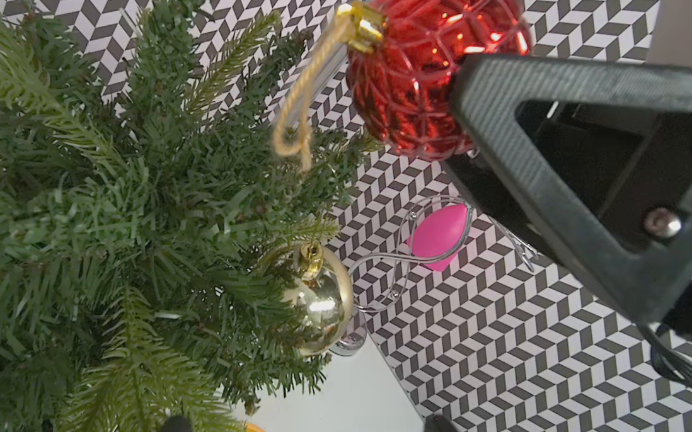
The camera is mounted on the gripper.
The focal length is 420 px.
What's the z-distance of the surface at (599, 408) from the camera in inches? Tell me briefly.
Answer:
Close to 29 inches.
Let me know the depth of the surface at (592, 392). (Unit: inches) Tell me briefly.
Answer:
It's about 29 inches away.
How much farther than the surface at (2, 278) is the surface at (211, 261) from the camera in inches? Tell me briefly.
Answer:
The gap is 3 inches.
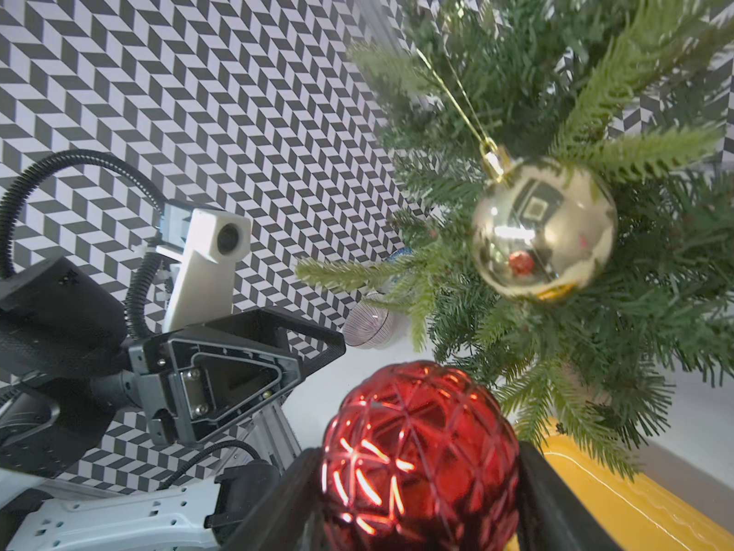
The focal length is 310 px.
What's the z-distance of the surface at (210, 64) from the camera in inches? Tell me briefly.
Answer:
Close to 21 inches.
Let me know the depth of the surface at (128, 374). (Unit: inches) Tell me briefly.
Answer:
It's about 9 inches away.
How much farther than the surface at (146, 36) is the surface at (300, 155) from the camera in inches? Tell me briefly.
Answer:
The gap is 6 inches.
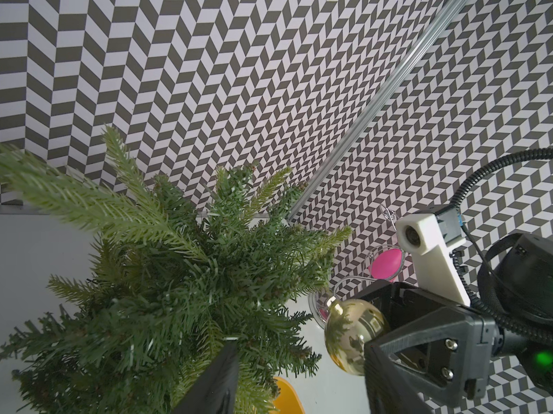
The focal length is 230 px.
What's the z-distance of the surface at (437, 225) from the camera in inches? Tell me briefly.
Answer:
Close to 8 inches.
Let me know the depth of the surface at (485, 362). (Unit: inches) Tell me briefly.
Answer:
It's about 7 inches away.
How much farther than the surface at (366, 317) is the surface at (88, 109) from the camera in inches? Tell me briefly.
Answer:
The gap is 8 inches.
